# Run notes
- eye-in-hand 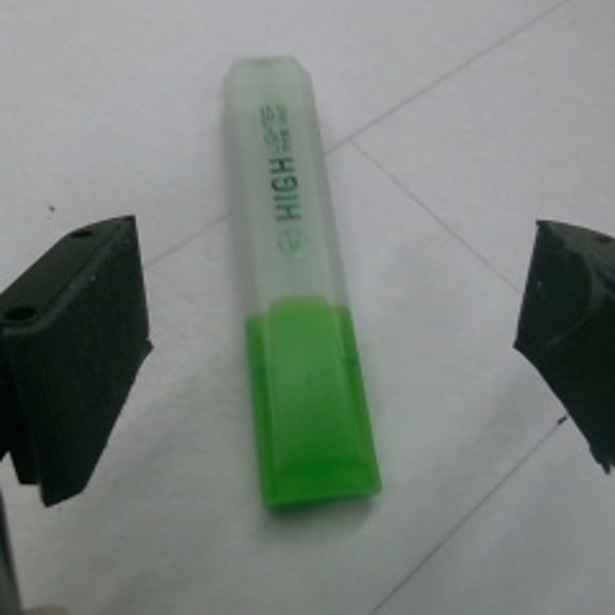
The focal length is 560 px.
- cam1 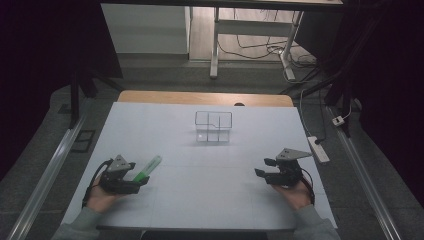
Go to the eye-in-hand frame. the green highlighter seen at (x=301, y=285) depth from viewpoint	0.13 m.
